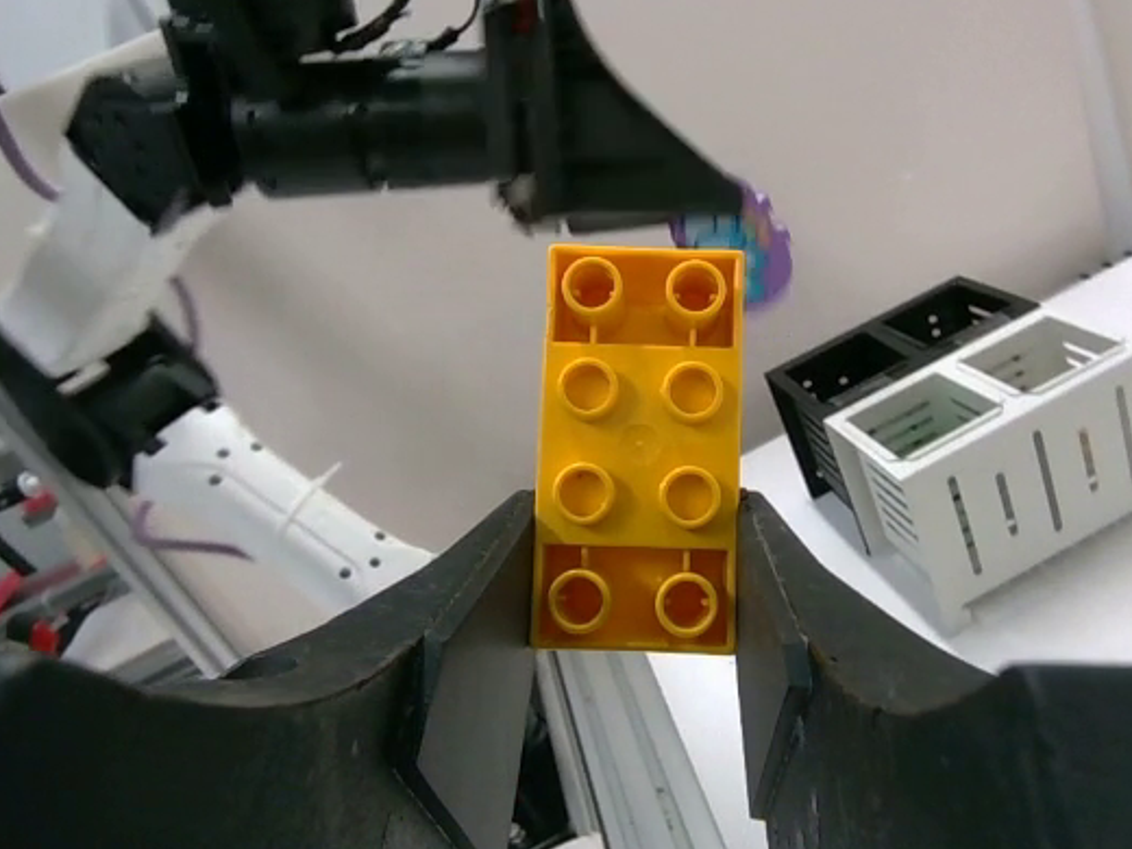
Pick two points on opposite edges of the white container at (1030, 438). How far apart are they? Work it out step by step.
Actual span ≈ 15.0 cm
Edges: (960, 348), (1064, 547)
Span in pixels = √((1064 - 960)² + (547 - 348)²) = 225 px
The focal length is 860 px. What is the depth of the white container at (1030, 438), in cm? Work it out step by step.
Distance from the camera = focal length × actual span / span in pixels = 860 × 15.0 / 225 = 57.3 cm
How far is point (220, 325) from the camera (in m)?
0.746
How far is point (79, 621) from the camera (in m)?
1.143
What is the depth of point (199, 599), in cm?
80.9
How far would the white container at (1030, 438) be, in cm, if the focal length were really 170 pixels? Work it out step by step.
Distance from the camera = focal length × actual span / span in pixels = 170 × 15.0 / 225 = 11.3 cm
